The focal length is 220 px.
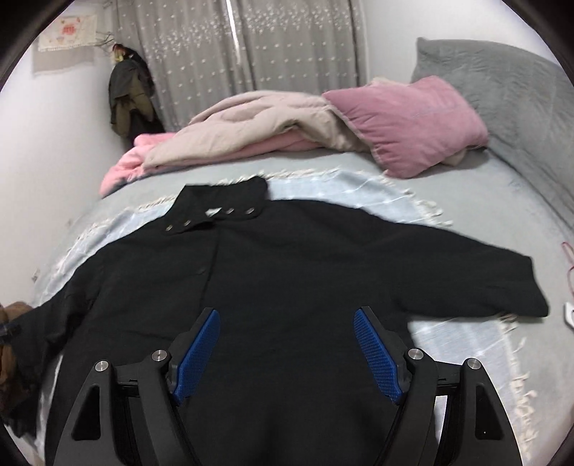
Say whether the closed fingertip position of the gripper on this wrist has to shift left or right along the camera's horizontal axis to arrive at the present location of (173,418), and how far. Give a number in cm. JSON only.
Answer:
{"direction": "left", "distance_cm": 3.4}

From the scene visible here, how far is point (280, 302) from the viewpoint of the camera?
27.4cm

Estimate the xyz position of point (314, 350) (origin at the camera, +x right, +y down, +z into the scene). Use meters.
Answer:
(0.028, 0.111, 0.226)

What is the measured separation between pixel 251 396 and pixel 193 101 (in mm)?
2306

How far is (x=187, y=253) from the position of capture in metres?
0.366

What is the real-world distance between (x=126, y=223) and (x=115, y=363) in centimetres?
43.6

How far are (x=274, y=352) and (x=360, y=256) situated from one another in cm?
18.3

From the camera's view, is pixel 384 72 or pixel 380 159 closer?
pixel 380 159

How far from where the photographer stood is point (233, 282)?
0.308 metres

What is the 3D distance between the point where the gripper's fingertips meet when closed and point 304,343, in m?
0.126

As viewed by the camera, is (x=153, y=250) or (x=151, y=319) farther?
(x=153, y=250)

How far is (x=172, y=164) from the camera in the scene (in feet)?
2.363

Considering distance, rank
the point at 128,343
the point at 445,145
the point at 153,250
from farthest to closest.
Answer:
the point at 445,145, the point at 153,250, the point at 128,343

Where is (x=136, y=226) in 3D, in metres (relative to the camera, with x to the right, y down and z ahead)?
(-0.403, -0.065, 0.484)

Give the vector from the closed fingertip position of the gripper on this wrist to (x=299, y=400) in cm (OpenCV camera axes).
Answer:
(1.0, 11.7, 6.0)

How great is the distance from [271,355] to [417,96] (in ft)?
2.758

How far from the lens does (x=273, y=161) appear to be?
2.096 ft

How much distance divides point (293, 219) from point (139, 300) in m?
0.305

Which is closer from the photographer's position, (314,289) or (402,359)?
(402,359)

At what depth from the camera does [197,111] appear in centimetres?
170.1

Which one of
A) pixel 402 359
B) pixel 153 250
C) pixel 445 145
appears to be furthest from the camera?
pixel 445 145

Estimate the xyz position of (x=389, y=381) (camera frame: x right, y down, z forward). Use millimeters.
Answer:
(37, 48, 65)

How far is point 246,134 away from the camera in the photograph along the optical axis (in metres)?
0.644

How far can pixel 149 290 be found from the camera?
31.1 cm

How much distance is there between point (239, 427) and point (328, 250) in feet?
0.882

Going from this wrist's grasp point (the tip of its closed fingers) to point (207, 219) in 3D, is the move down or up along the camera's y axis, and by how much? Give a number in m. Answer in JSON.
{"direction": "up", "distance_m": 0.099}

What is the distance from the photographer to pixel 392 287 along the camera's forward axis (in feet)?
0.893
